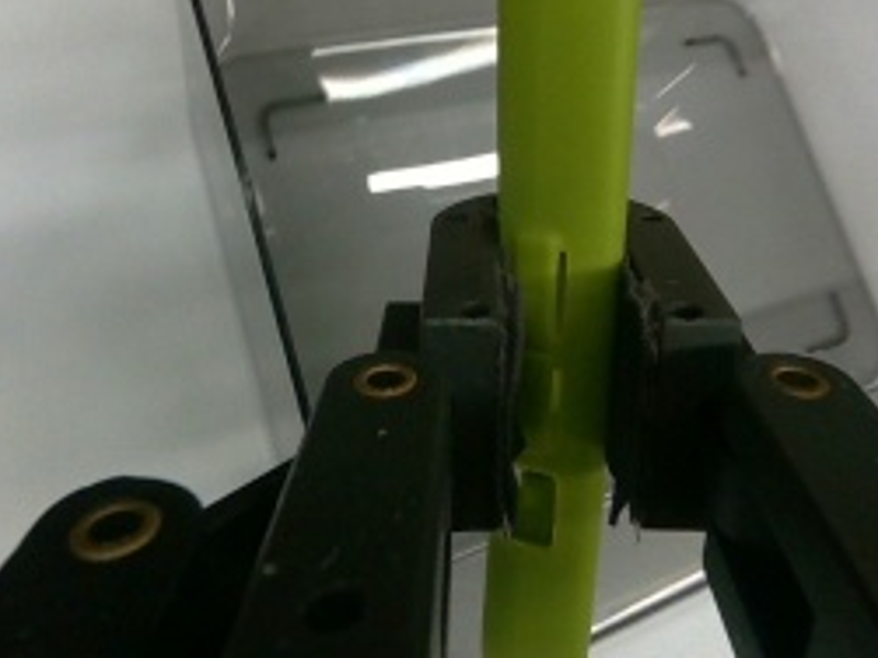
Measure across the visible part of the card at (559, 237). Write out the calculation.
Actual size ≈ 1.4 cm
Edges: (503, 236), (625, 239)
Size in pixels = √((625 − 503)² + (239 − 236)²) = 122 px
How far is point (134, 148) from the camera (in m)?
0.220
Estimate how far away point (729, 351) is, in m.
0.076
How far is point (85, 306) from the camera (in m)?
0.205
